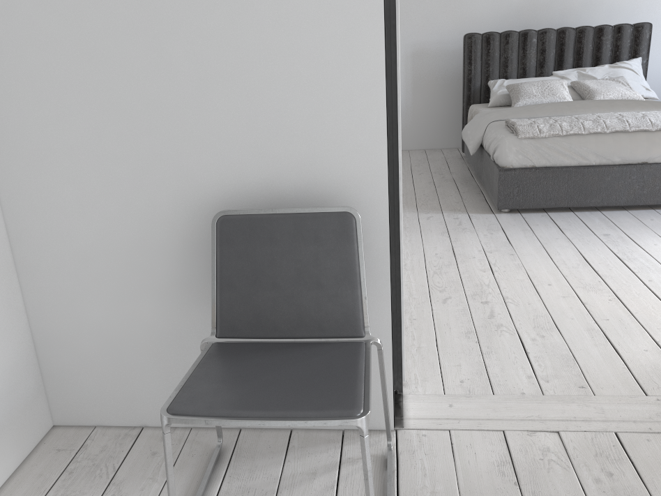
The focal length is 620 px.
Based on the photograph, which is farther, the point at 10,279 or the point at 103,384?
the point at 103,384

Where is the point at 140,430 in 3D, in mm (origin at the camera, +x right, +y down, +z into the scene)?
(-654, 626, 2115)

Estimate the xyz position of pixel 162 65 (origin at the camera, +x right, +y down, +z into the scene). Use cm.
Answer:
(-47, -51, 172)

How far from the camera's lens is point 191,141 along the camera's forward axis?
70.2 inches

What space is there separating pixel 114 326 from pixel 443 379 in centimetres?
119

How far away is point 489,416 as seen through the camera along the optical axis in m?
2.08

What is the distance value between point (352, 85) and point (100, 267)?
38.1 inches

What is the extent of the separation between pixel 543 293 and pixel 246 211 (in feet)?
6.00

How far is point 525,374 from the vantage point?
2322mm

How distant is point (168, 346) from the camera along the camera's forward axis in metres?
2.02

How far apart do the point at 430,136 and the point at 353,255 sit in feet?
17.0

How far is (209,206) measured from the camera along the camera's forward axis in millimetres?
1844

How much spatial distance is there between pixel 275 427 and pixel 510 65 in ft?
15.8

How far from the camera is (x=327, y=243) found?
1701 millimetres

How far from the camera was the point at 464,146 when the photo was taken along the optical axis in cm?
617

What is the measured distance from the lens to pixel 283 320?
1735 mm

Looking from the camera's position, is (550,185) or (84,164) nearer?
(84,164)

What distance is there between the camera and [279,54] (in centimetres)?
168

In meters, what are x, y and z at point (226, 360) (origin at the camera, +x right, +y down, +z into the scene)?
(-0.27, 0.30, 1.63)

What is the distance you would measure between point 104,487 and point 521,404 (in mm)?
1374

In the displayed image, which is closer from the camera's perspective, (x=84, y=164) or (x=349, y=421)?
(x=349, y=421)

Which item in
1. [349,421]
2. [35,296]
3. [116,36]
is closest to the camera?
[349,421]

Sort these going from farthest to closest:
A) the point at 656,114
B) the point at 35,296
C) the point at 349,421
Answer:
the point at 656,114 → the point at 35,296 → the point at 349,421
